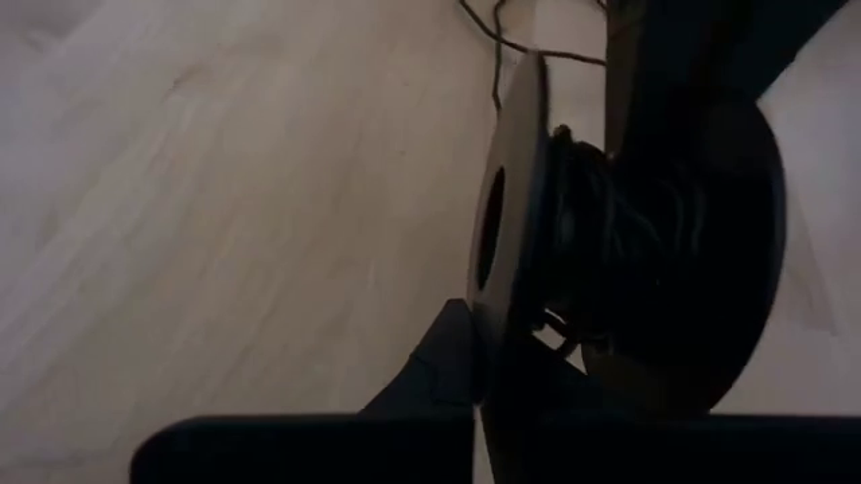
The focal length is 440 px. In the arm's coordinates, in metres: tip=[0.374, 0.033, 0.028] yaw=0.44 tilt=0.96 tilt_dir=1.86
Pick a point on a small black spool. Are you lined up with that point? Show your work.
Small black spool: pixel (628, 248)
Going straight down, the gripper lands at: (473, 321)
Offset right in the picture ≈ 0.016 m
Offset up in the picture ≈ -0.003 m
Picture right, in the arm's axes = (cos(yaw), sin(yaw)) = (cos(0.44), sin(0.44)) = (0.905, 0.426)
Picture up, in the arm's axes = (-sin(yaw), cos(yaw)) = (-0.426, 0.905)
Move = offset right × picture right + offset up × picture up = 0.016 × (0.905, 0.426) + (-0.003) × (-0.426, 0.905) = (0.016, 0.004) m
Target = tip + move = (0.374, 0.033) + (0.016, 0.004) = (0.390, 0.037) m
Distance to move = √(0.016² + 0.004²) = 0.016 m
Lined up (within 0.02 m)? 0.016 < 0.02, so yes
